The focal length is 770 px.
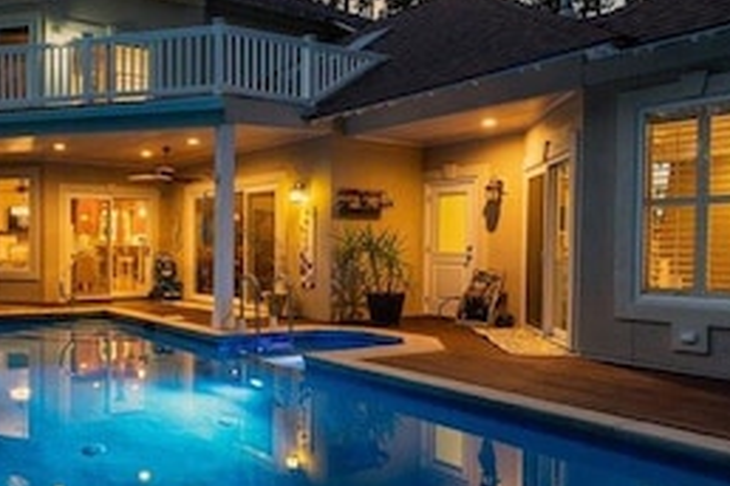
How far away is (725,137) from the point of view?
762 centimetres

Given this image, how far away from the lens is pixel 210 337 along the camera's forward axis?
30.7 ft

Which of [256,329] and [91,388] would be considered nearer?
[91,388]

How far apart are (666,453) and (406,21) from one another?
384 inches

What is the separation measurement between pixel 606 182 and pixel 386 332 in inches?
132

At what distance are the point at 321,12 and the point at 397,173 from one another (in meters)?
5.17

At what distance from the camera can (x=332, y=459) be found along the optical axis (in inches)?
224

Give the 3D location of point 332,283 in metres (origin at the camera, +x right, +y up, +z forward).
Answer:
(-0.55, -0.55, 11.06)

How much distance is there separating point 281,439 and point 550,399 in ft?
7.03

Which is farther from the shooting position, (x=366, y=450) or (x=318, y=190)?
(x=318, y=190)

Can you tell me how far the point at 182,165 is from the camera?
1337cm

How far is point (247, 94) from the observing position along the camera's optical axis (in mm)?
9863

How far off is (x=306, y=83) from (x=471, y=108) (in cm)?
263

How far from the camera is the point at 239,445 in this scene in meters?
5.86

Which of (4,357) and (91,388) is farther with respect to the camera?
(4,357)

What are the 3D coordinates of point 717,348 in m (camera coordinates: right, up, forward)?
(2.98, -0.89, 7.69)

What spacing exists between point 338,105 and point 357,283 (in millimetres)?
2536

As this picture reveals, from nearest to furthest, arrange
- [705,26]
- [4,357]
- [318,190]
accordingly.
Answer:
[705,26] → [4,357] → [318,190]

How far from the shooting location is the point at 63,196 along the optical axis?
12.7 meters

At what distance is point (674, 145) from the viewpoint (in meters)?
8.00

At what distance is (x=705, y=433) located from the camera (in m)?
5.69

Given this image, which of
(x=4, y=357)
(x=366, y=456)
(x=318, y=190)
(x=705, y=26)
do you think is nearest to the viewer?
(x=366, y=456)

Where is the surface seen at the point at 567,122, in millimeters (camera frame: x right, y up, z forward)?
(2127, 1370, 9033)
